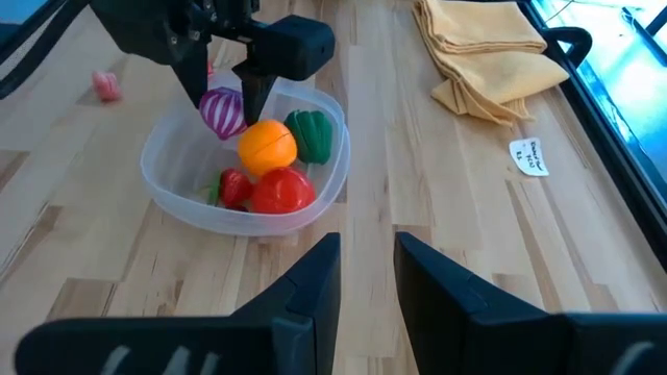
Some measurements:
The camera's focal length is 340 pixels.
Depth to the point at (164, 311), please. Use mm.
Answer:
254 millimeters
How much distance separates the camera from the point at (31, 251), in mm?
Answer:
267 millimeters
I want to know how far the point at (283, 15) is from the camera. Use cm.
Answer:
51.7 centimeters
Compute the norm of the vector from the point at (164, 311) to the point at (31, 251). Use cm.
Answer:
12.1 centimeters
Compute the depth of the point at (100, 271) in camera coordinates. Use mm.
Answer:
265 millimeters
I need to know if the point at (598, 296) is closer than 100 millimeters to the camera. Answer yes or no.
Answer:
no
